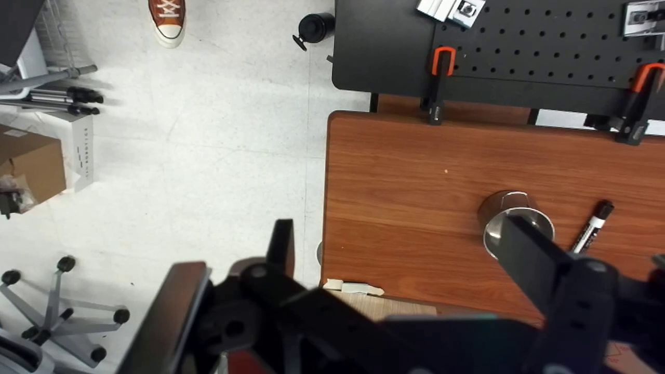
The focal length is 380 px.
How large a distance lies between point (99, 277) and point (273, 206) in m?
1.038

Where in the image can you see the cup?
(496, 209)

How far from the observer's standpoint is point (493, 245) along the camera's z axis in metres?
0.597

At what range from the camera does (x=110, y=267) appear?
1844 mm

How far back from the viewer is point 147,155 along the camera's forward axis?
5.047 ft

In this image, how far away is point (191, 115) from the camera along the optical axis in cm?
143.2

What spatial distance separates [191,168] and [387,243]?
109.5cm

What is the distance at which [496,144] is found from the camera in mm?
578

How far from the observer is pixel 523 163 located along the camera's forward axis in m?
0.582

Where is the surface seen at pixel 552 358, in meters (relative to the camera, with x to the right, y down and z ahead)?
(0.042, 0.033, 0.073)

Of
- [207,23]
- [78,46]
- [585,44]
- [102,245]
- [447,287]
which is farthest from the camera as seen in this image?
[102,245]

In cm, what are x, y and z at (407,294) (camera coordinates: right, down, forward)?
(14.2, 20.2, 72.0)

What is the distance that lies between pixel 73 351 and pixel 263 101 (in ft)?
5.684

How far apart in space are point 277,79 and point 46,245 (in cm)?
146.1

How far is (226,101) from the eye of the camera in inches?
54.55

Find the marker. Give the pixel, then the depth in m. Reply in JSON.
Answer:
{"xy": [592, 227], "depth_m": 0.598}

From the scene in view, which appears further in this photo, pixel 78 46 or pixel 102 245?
pixel 102 245

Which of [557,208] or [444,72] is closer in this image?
[444,72]

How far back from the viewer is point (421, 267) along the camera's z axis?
2.255 ft
